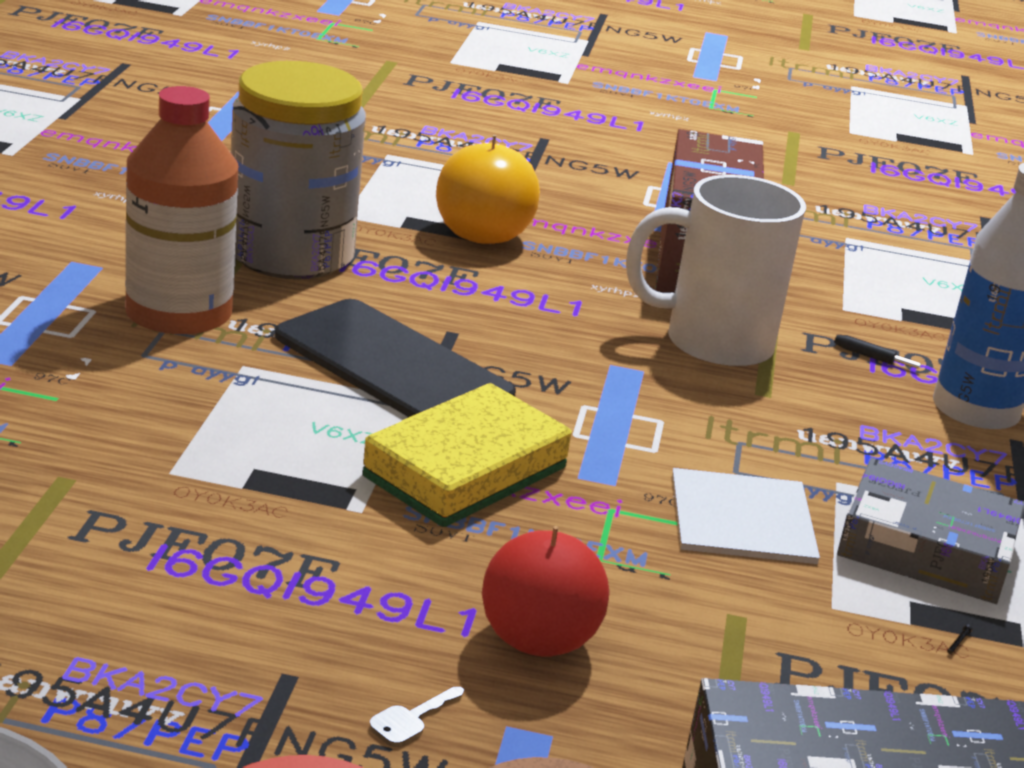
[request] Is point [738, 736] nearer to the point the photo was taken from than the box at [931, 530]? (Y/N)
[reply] Y
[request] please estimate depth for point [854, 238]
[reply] 1340 mm
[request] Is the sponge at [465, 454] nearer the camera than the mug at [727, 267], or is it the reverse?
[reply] The sponge
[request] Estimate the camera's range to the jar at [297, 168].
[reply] 1123 mm
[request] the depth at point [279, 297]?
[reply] 1145 mm
